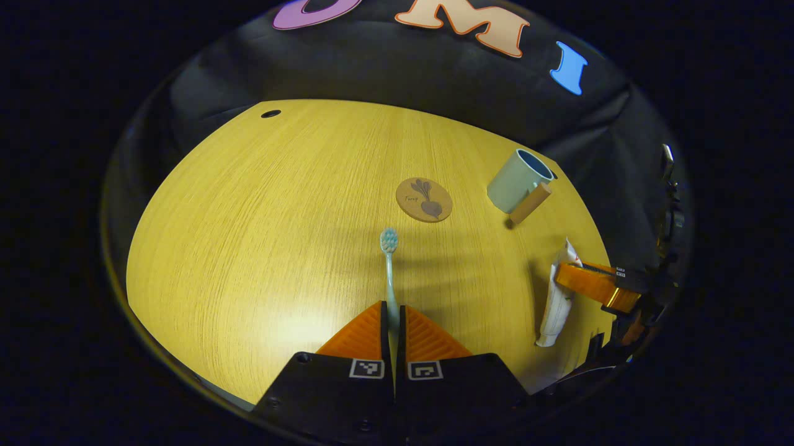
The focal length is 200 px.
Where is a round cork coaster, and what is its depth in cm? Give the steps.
Pixel: (423, 197)
Edges: (396, 190), (451, 209)
Size in pixels = sqrt((451 - 396)^2 + (209 - 190)^2) = 58 px
Real size ≈ 8.3 cm
Distance from the camera = focal length * real size / size in pixels = 200 * 8.3 / 58 = 28.6 cm
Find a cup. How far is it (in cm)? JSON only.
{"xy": [525, 172], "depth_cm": 22.4}
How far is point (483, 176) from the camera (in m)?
0.350
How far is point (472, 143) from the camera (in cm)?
42.4
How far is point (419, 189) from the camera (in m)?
0.282
